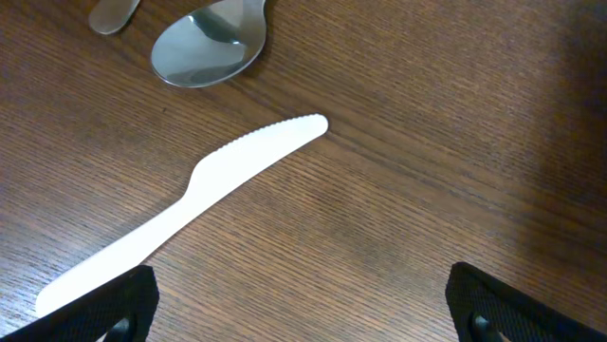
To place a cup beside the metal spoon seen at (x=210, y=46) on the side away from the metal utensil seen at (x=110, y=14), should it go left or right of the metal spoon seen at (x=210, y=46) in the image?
right
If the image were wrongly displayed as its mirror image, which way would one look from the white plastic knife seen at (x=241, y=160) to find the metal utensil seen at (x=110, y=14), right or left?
right
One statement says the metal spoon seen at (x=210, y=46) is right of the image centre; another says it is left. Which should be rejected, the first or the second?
the first
